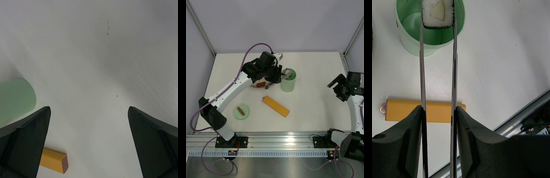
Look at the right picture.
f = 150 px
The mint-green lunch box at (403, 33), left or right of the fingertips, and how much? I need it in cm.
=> Roughly 6.0 centimeters left.
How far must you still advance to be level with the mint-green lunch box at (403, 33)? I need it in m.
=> Something like 0.131 meters.
